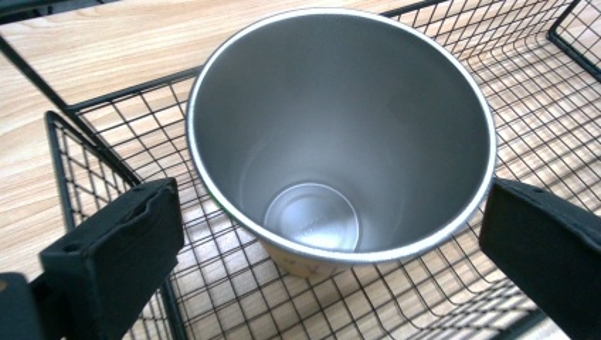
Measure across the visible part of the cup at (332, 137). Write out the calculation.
True size ≈ 8.3 cm
Endpoints: (195, 169), (486, 103)
Size in the image = √((486 − 195)² + (169 − 103)²) = 298 px
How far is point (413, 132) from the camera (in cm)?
11.7
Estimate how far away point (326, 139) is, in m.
0.15
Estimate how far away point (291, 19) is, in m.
0.10
